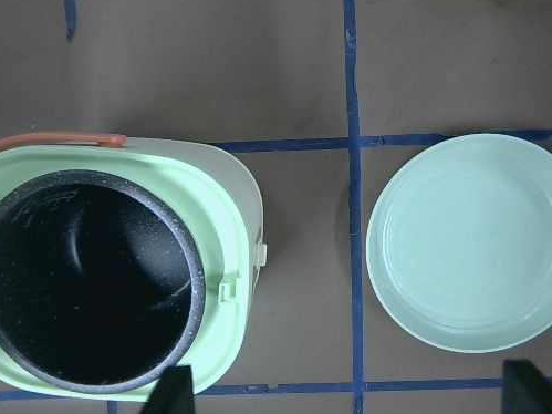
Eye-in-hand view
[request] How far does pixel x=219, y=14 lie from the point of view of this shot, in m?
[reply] Approx. 0.454m.
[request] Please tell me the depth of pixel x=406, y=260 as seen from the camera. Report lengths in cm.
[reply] Approx. 47.2cm.
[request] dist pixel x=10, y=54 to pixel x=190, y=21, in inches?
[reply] Approx. 6.6in.
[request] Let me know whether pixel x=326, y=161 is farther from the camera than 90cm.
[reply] Nope.
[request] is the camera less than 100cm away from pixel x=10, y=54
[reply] Yep.
